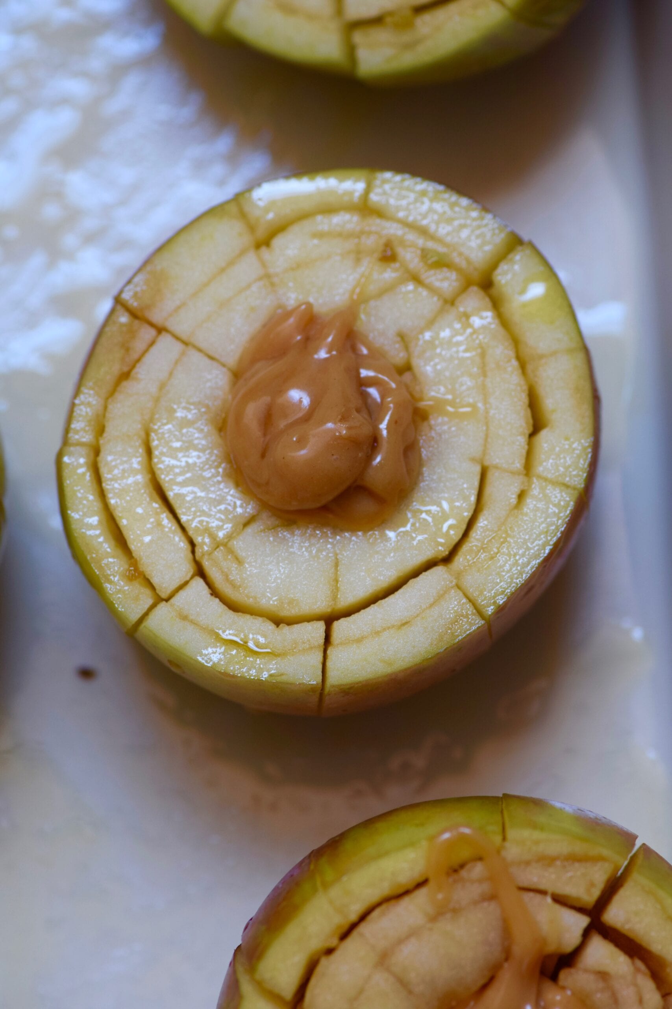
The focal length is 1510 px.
Question: Pixel <503, 158> and pixel <188, 480>: which is further from the camera?
Answer: Checking pixel <503, 158> against pixel <188, 480>, the farther from the camera turns out to be pixel <503, 158>.

Question: What depth would a depth sensor at the camera report for pixel <108, 197>?
Answer: The distance from the camera to pixel <108, 197> is 26.4cm.

Question: Distance from the caramel drizzle @ <321, 421> to pixel <188, 480>?
Answer: distance from pixel <188, 480> to the caramel drizzle @ <321, 421> is roughly 2.4cm

Question: What depth does the camera see the caramel drizzle @ <321, 421> at?
Answer: The photo places the caramel drizzle @ <321, 421> at a depth of 21.2cm.

Question: How far apart, point to point, are pixel <503, 158> and pixel <108, 197>?
Answer: Straight-line distance, pixel <503, 158> to pixel <108, 197>: 7.0cm.

Question: What is the distance between the camera and pixel <70, 168>?
Answer: The depth at pixel <70, 168> is 26.5cm.

